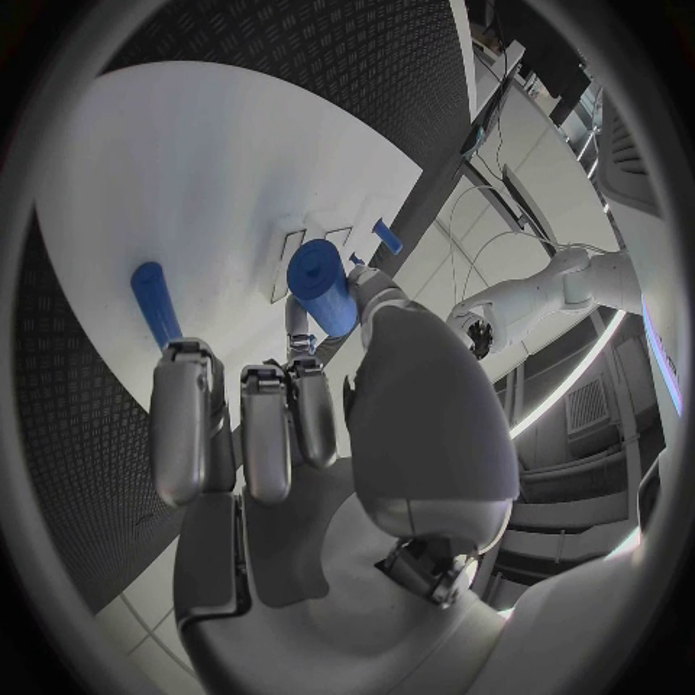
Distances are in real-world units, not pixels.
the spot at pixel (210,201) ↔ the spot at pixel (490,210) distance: 1.570 metres
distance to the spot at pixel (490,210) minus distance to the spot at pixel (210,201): 0.918 metres
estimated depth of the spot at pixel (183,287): 0.078 metres
